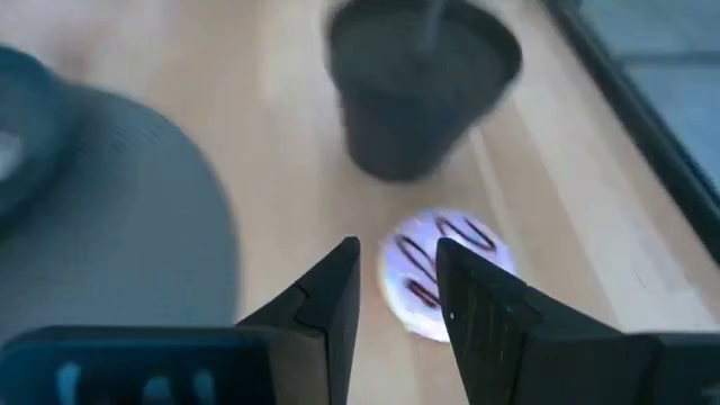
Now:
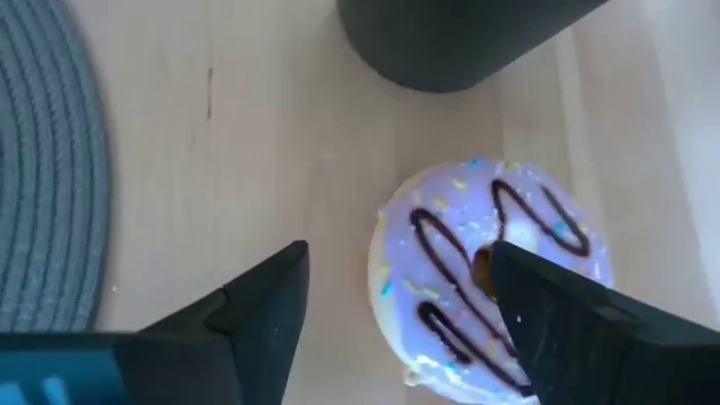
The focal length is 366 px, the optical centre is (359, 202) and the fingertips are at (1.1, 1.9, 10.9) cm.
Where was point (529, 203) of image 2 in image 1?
[457, 226]
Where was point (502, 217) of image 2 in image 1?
[444, 235]
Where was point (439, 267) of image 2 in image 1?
[414, 263]
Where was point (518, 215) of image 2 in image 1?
[451, 232]
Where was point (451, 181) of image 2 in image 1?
[416, 221]
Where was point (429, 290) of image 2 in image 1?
[410, 273]
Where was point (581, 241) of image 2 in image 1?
[490, 244]
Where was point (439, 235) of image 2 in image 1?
[413, 248]
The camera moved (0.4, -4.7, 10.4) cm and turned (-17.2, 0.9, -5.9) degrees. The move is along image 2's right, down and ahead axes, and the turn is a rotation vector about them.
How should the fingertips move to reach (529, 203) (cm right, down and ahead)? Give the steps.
Same point in image 1: (457, 226)
Lens distortion: small
With the camera's turn undone = (457, 226) rotated by (17.2, -0.9, 5.9) degrees = (456, 125)
Disparity in y = 125 - 203 = -78 px
Pixels from centre = 125 - 202 = -77 px
Depth = (focal length × move down - pixels from centre × move ahead) / disparity = (366 × (-4.7) - (-77) × 10.4) / (-78) = (-1720.2 - (-800.8)) / (-78) = -919.4 / (-78) = 11.8 cm
Right of the camera = (x - centre x) × depth / focal length = (529 - 359) × 11.8 / 366 = 5.5 cm
Down from the camera = (y - centre y) × depth / focal length = (203 - 202) × 11.8 / 366 = 0.0 cm
From the fingertips = (right, down, depth) - fingertips = (5.5, 0.0, 11.8) - (1.1, 1.9, 10.9) = (4.4, -1.9, 0.9) cm
Would closing now pinch that exact spot? maybe
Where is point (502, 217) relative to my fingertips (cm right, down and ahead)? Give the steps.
Same point in image 1: (444, 235)
Lens distortion: small
With the camera's turn undone = (444, 235) rotated by (17.2, -0.9, 5.9) degrees = (441, 133)
Disparity in y = 133 - 217 = -84 px
Pixels from centre = 133 - 202 = -69 px
Depth = (focal length × move down - pixels from centre × move ahead) / disparity = (366 × (-4.7) - (-69) × 10.4) / (-84) = (-1720.2 - (-717.6)) / (-84) = -1002.6 / (-84) = 11.9 cm
Right of the camera = (x - centre x) × depth / focal length = (502 - 359) × 11.9 / 366 = 4.6 cm
Down from the camera = (y - centre y) × depth / focal length = (217 - 202) × 11.9 / 366 = 0.5 cm
From the fingertips = (right, down, depth) - fingertips = (4.6, 0.5, 11.9) - (1.1, 1.9, 10.9) = (3.5, -1.4, 1.0) cm
Would closing now pinch that exact spot? maybe
